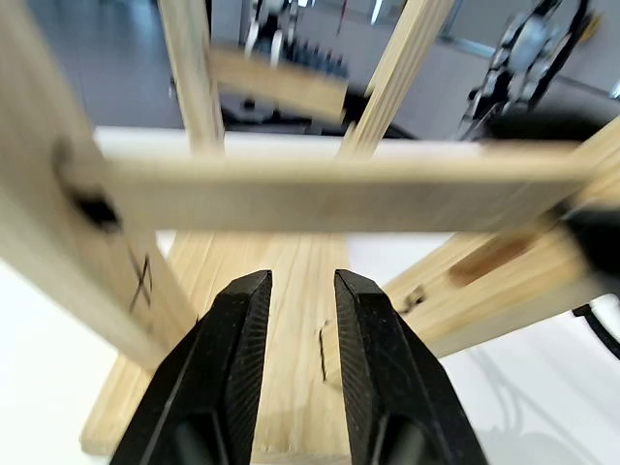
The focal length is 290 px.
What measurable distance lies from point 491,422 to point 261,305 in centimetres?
21.2

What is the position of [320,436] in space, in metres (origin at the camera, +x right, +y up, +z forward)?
(0.005, -0.088, 0.142)

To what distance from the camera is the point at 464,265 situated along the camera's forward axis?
0.320ft

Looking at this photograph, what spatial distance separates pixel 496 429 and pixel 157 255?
9.43 inches

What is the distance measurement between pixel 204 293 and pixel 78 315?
0.385ft

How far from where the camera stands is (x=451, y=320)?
3.97 inches

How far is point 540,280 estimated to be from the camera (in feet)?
0.258

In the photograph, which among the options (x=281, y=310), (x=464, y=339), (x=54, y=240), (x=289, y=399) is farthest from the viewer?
(x=281, y=310)

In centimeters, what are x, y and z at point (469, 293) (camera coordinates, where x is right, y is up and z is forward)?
(5.3, -1.3, 9.7)

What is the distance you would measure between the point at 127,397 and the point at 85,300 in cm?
8.9

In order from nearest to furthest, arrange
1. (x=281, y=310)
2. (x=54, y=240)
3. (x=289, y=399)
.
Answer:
(x=54, y=240)
(x=289, y=399)
(x=281, y=310)

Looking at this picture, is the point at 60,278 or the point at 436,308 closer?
the point at 60,278

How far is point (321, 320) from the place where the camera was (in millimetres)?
194

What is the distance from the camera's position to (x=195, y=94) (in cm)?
20.1

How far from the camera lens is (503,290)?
0.087 meters

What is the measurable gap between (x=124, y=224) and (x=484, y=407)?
25.0 centimetres

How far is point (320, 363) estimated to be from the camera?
169 mm

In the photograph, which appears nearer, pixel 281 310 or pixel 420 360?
pixel 420 360

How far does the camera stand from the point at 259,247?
24.0 cm

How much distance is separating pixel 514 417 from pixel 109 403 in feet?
0.840

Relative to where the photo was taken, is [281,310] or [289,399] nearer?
[289,399]

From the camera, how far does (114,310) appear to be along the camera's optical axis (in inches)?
2.99

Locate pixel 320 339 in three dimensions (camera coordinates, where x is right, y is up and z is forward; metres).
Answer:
(0.006, -0.053, 0.180)
